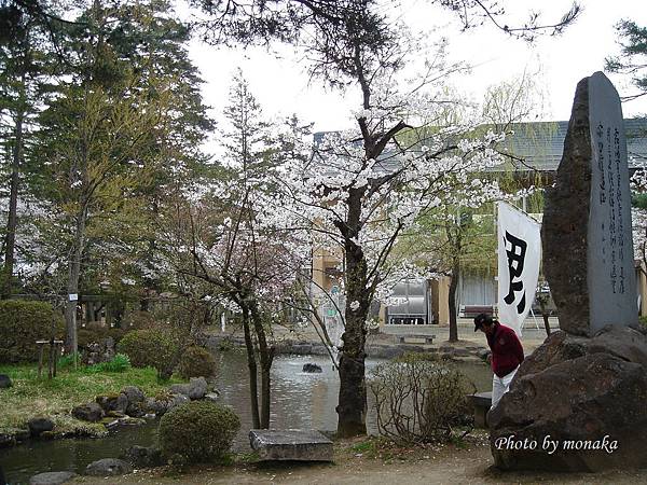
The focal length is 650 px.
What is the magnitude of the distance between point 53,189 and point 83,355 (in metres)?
4.26

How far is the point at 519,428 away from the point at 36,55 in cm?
604

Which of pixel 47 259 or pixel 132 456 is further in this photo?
pixel 47 259

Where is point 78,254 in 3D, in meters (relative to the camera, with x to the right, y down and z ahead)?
(-5.60, 0.28, 14.88)

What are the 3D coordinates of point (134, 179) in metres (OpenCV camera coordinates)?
(-4.79, -1.60, 16.48)

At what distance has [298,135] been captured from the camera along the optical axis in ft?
34.0

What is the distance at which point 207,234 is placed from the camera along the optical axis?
18.8 meters

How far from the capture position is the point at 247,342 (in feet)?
27.0

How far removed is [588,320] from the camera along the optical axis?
18.7 ft

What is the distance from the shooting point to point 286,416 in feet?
38.4

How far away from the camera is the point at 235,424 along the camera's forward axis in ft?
23.8

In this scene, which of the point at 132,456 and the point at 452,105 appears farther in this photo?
the point at 452,105

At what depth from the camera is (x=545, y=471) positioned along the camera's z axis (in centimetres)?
531

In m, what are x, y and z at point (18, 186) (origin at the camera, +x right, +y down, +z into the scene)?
(-8.36, -1.52, 17.88)

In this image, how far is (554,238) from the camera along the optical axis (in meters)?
5.93

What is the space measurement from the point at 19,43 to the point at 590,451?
6268 mm

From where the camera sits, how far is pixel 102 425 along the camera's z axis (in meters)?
10.9

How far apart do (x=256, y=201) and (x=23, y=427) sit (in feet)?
17.0

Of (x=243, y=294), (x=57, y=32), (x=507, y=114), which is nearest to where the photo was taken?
(x=57, y=32)

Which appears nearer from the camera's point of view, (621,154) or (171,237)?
(621,154)

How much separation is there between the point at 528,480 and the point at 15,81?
40.5 feet

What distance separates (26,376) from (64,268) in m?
4.01

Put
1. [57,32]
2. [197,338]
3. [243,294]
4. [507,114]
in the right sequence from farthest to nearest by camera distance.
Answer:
[507,114], [197,338], [243,294], [57,32]
